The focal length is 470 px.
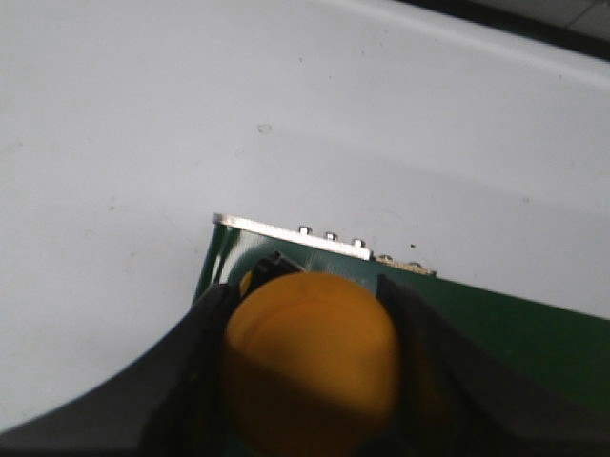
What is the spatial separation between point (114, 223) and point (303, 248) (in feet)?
0.444

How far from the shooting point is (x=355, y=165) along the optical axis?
1.019 ft

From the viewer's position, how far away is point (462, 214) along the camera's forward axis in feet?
1.018

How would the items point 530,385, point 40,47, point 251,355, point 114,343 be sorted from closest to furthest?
point 530,385
point 251,355
point 114,343
point 40,47

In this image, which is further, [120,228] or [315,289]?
[120,228]

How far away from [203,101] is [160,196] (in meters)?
0.069

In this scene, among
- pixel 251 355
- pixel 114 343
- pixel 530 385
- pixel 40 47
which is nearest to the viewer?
pixel 530 385

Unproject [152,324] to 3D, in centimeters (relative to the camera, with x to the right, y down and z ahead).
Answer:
(-9.3, 7.1, 28.5)

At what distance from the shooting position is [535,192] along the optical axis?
316 mm

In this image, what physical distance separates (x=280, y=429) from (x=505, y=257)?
0.253 meters

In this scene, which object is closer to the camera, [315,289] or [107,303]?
[315,289]

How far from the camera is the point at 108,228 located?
0.959 feet

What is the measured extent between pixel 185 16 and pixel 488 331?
0.894 feet

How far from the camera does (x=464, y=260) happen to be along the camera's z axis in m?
0.305

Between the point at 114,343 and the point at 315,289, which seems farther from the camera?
the point at 114,343

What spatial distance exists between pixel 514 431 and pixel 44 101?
0.325 m

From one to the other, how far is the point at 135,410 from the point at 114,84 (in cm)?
28.5

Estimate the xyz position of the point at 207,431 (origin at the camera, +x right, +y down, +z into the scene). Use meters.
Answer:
(-0.019, 0.044, 0.091)

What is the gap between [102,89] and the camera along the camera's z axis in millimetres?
307

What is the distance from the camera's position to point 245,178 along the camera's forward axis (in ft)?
0.996

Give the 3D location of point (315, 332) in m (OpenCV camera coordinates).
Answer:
(0.002, 0.026, 0.097)

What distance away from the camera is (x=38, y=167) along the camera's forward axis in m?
0.295

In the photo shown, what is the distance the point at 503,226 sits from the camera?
31.1 cm
